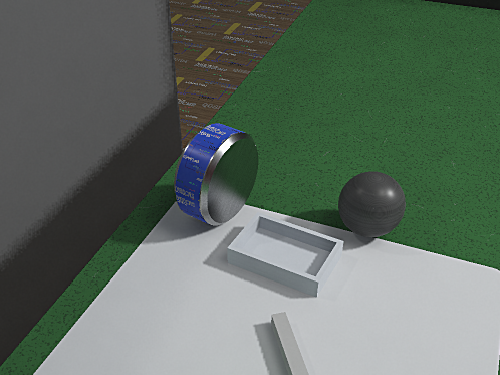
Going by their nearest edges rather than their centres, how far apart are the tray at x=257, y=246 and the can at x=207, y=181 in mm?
23

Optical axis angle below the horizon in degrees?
37

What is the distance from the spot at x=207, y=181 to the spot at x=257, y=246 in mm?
72

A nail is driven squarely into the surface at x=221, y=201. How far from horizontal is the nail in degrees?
0

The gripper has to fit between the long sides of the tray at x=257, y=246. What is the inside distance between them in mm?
45

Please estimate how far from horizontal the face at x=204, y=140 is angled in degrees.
16

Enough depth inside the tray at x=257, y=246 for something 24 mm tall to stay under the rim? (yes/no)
No.

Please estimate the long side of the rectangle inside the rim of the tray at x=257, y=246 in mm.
73

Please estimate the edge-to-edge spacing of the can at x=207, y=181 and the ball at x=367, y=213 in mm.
79

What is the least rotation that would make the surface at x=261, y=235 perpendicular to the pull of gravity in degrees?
1

